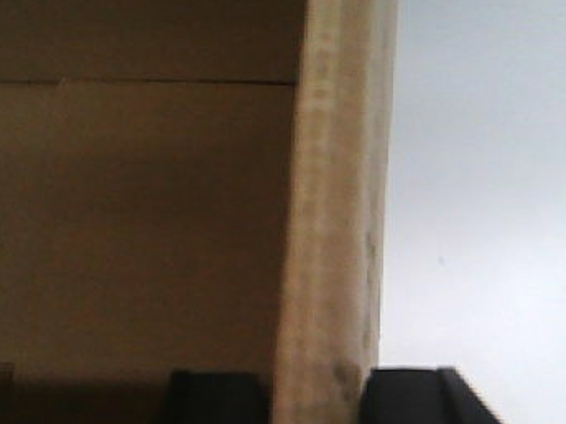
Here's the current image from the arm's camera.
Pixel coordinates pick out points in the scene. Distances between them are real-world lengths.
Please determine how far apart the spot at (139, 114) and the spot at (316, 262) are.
0.293 m.
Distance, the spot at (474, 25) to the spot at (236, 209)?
0.208 m.
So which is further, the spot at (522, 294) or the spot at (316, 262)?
The spot at (522, 294).
